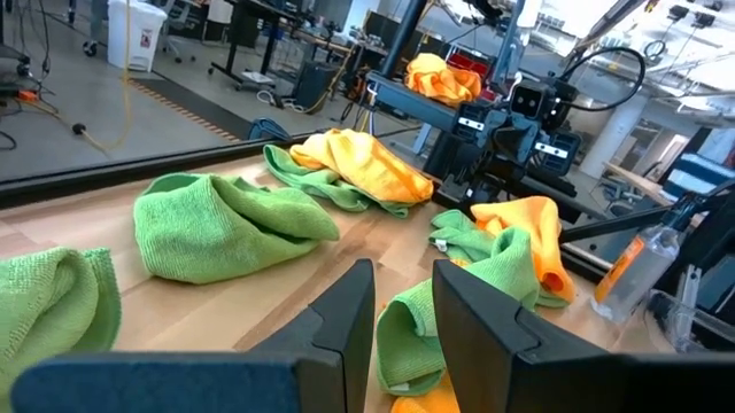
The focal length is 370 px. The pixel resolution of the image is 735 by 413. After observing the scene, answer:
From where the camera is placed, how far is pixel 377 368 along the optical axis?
0.310m

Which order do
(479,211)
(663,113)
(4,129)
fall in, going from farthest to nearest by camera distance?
(663,113) → (4,129) → (479,211)

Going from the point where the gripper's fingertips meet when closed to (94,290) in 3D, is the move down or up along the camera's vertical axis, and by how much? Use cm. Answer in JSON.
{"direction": "down", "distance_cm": 2.9}

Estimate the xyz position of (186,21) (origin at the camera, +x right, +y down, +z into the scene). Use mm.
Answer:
(-2390, -2457, 4780)

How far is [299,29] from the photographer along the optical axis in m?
4.806

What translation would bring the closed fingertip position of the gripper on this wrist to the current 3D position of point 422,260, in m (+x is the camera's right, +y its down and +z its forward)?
(0.060, 0.050, 0.403)

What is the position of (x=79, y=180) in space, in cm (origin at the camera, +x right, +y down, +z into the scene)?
(-28.5, -2.9, 36.0)

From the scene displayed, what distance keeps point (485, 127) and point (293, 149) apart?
0.318 meters

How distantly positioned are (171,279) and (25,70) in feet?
10.885

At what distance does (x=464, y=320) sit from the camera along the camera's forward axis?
79 mm

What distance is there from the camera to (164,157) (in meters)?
0.459

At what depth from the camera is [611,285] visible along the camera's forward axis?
56.9 cm

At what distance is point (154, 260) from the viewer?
0.299 metres

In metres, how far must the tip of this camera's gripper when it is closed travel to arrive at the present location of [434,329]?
0.178

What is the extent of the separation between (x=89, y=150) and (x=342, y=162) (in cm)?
217.6

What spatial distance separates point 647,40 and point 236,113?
4.706m

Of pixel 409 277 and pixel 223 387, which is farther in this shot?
pixel 409 277

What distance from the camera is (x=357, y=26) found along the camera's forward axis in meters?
4.959

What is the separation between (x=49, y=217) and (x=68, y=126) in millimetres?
2516

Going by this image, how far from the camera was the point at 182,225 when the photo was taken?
1.018ft

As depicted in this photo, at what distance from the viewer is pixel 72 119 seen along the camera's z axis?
7.589 ft

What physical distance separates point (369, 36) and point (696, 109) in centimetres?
397.0

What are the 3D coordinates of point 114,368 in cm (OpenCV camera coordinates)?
(-2.5, 1.5, 3.5)

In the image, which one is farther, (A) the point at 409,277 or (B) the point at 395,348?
(A) the point at 409,277

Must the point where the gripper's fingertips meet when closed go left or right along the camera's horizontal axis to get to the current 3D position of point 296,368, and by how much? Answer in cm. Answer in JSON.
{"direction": "left", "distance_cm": 1.7}

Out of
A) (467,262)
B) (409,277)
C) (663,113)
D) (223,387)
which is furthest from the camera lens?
(663,113)

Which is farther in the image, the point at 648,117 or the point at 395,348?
the point at 648,117
